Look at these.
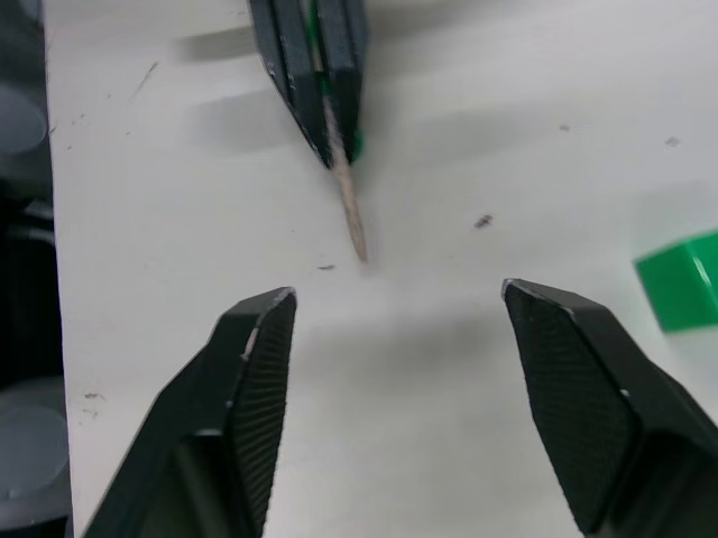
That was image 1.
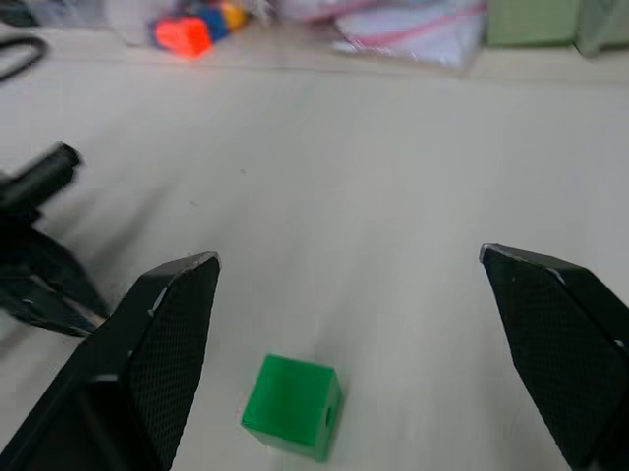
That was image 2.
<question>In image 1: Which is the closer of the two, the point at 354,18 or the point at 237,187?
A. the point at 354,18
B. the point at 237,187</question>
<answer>A</answer>
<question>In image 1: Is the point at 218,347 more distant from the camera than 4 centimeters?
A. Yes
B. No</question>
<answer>A</answer>
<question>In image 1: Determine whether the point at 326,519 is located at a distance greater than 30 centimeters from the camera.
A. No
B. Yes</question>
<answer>A</answer>
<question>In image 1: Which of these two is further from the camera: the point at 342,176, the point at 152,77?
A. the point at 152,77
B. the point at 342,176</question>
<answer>A</answer>
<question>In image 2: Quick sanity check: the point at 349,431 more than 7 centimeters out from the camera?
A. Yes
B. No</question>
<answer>A</answer>
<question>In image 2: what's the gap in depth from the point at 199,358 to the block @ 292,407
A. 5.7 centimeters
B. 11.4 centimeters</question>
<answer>A</answer>
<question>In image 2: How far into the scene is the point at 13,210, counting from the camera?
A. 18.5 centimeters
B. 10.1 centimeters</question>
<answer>A</answer>
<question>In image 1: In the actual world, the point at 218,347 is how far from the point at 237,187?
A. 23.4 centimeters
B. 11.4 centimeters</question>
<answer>B</answer>
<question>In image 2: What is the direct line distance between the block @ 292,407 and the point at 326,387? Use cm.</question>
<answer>1.5 centimeters</answer>
